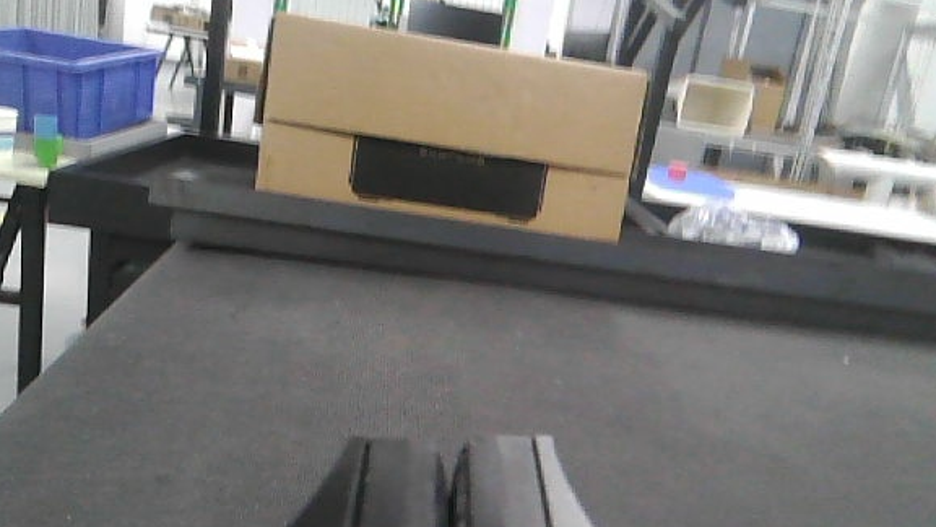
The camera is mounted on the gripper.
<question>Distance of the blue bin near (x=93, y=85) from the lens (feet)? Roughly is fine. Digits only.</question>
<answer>5</answer>
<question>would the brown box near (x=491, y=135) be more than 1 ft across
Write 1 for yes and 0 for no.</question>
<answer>0</answer>
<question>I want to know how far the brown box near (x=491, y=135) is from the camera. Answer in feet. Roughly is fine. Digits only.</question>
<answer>3</answer>
